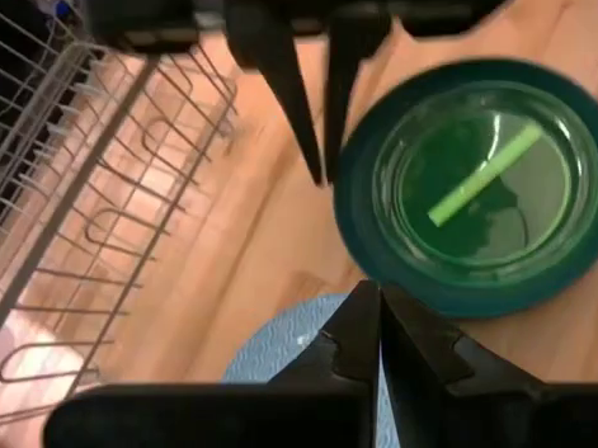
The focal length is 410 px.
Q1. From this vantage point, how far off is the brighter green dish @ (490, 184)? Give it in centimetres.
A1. 29.4 cm

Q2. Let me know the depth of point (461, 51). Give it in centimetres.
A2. 35.0 cm

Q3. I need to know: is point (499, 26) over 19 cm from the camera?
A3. yes

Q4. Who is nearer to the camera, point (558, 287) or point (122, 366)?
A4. point (558, 287)

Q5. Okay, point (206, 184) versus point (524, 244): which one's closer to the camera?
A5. point (524, 244)

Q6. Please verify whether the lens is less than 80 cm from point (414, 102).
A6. yes

